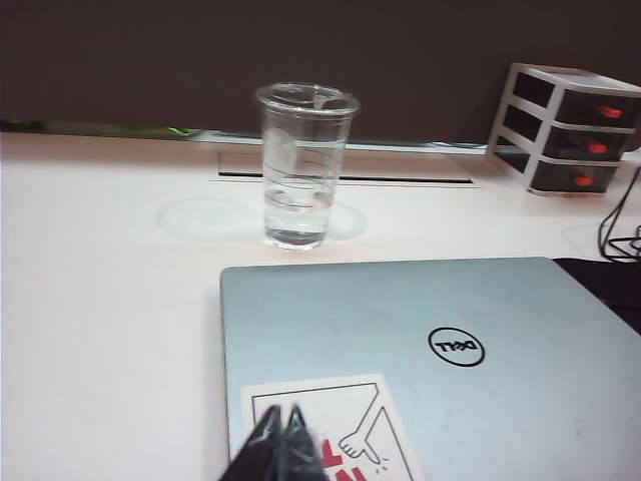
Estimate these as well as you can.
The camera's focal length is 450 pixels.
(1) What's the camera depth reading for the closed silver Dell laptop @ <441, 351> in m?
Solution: 0.319
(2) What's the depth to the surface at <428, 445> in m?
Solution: 0.252
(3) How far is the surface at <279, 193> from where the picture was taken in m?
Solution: 0.424
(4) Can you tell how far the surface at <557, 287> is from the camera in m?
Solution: 0.413
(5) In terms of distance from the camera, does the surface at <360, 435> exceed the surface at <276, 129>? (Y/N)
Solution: N
